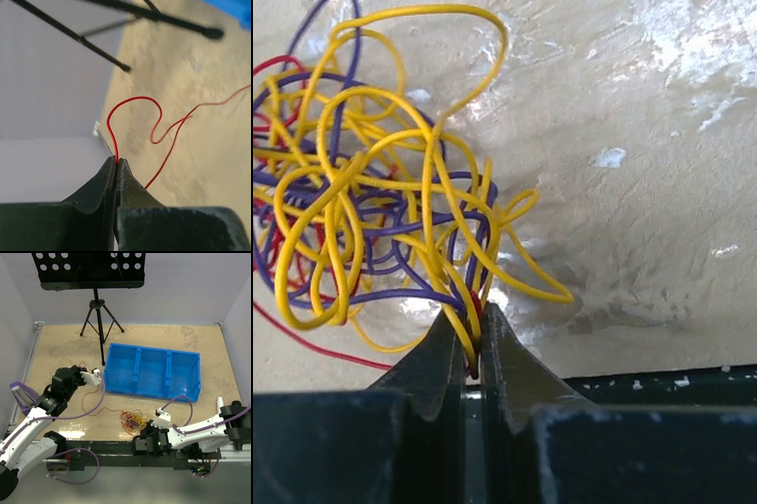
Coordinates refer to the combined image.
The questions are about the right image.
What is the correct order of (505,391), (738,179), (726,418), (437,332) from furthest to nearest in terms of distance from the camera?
(738,179)
(437,332)
(505,391)
(726,418)

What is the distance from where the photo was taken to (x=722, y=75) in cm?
13.7

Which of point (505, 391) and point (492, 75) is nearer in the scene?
point (505, 391)

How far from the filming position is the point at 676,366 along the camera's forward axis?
0.506 feet

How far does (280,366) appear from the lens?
8.38 inches

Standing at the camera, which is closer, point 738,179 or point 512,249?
point 738,179

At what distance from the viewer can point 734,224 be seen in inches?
5.60

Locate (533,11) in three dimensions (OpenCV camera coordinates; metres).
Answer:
(0.009, -0.076, 0.151)

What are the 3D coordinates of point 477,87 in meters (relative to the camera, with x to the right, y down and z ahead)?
(-0.009, -0.056, 0.160)

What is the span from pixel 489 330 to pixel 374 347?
91mm

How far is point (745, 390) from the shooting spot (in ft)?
0.478

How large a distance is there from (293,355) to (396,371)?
143 mm

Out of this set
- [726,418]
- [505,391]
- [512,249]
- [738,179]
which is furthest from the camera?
[512,249]

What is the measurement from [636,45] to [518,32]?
0.037 metres

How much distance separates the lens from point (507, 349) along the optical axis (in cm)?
10.2

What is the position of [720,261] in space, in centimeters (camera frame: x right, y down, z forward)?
(6.5, 0.3, 14.5)

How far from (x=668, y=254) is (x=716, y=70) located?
0.180ft

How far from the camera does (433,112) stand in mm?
167

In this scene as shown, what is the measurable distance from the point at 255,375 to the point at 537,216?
0.159 metres

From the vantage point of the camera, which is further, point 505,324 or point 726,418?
point 505,324

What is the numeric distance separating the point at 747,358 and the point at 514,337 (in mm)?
81

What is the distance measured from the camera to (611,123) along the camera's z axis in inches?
5.86

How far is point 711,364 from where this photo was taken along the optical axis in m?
0.151
